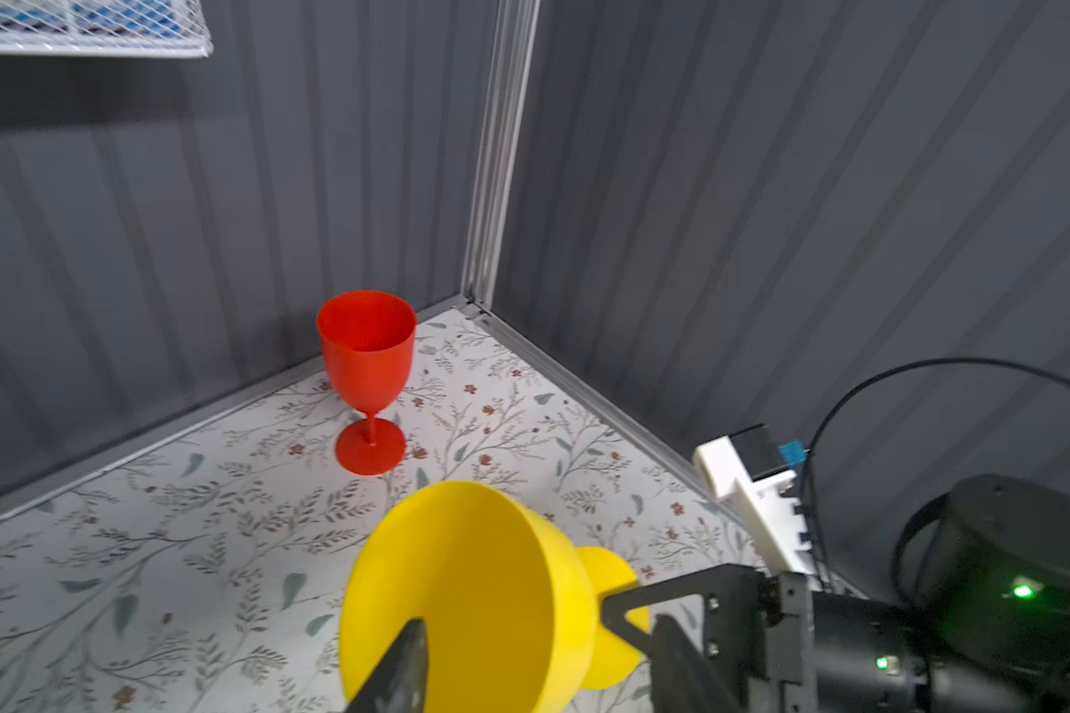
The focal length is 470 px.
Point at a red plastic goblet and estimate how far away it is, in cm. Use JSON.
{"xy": [366, 323], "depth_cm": 45.7}
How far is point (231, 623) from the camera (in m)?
0.381
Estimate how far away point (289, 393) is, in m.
0.553
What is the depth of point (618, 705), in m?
0.400
